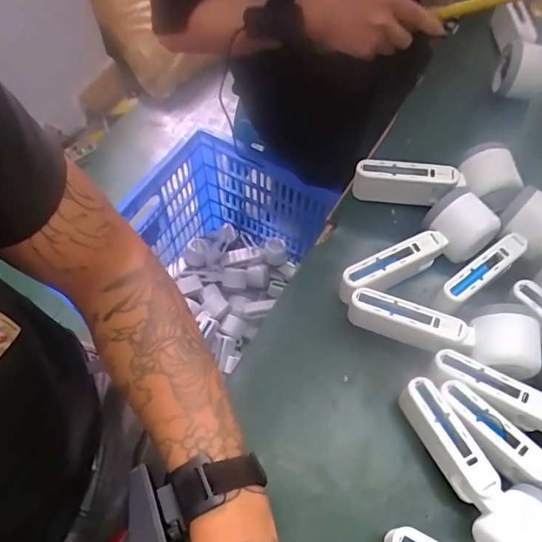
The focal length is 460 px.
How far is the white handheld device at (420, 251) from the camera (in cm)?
43.3
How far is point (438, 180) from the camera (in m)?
0.443
